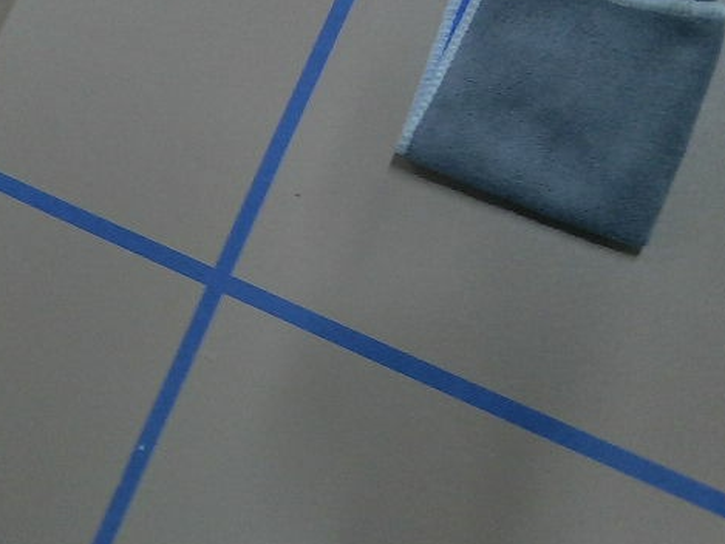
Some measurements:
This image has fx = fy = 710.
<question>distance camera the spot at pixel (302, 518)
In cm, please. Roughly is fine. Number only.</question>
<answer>35</answer>
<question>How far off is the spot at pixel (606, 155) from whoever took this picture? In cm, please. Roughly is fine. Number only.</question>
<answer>34</answer>
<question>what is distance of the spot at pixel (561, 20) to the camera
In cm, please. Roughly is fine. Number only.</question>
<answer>35</answer>
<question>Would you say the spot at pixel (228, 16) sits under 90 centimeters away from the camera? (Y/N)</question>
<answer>Y</answer>
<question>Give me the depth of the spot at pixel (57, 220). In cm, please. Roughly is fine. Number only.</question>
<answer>38</answer>
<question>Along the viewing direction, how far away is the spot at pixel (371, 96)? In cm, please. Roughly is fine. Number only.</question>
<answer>37</answer>
